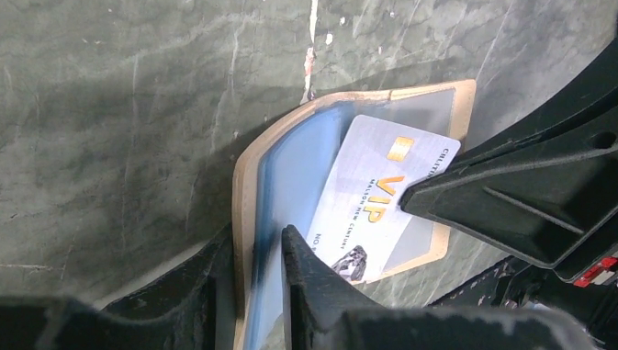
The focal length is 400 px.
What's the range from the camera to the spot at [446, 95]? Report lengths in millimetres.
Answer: 213
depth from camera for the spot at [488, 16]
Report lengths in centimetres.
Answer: 22.1
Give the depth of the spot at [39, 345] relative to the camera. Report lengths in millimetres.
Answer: 30
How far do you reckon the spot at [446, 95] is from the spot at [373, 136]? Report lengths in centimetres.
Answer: 6.3
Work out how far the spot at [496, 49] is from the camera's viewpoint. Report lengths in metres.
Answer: 0.238
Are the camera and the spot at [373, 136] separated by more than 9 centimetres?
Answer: yes
